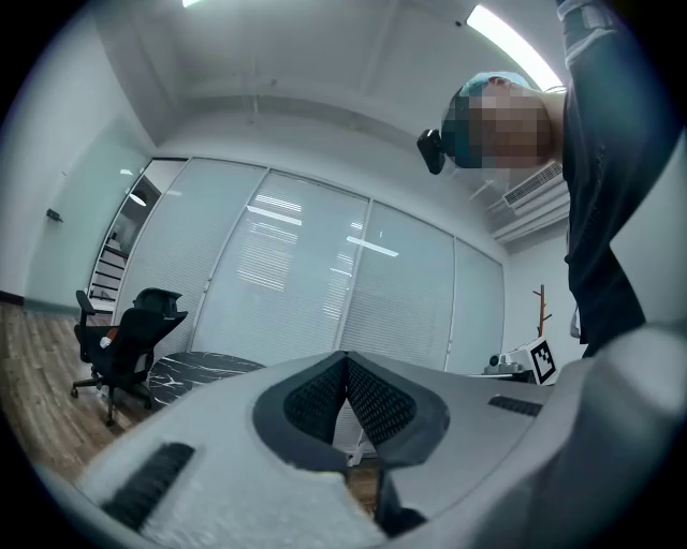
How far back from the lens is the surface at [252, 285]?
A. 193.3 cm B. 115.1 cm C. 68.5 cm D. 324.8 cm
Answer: B.
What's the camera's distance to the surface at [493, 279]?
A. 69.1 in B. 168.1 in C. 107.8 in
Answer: A.
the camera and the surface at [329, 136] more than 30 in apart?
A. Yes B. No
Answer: A.
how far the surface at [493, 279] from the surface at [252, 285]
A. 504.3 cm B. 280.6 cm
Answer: B.
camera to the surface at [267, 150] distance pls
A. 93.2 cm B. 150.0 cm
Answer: B.
